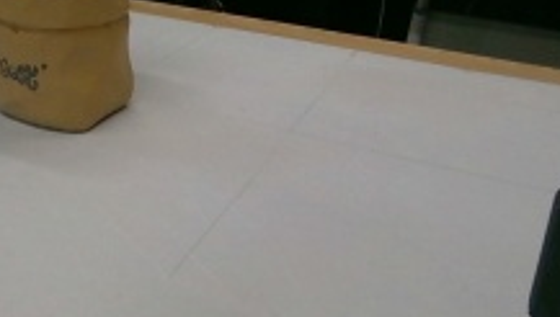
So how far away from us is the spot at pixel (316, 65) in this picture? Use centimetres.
The spot at pixel (316, 65) has a depth from the camera of 41.3 cm.

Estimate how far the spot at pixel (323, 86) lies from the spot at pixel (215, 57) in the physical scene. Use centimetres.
The spot at pixel (215, 57) and the spot at pixel (323, 86) are 8.6 cm apart.

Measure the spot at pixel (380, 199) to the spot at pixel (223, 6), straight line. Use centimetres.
The Euclidean distance from the spot at pixel (380, 199) to the spot at pixel (223, 6) measures 190.4 cm.

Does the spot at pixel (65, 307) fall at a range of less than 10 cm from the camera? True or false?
False

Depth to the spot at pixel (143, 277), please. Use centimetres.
Measured from the camera, the spot at pixel (143, 277) is 20.8 cm away.

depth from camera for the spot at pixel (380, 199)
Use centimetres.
The z-distance from the camera to the spot at pixel (380, 199) is 26.9 cm.

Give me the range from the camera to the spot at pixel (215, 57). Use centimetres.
The spot at pixel (215, 57) has a depth from the camera of 41.4 cm.

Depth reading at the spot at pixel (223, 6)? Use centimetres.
Relative to the camera, the spot at pixel (223, 6) sits at a depth of 206.7 cm.

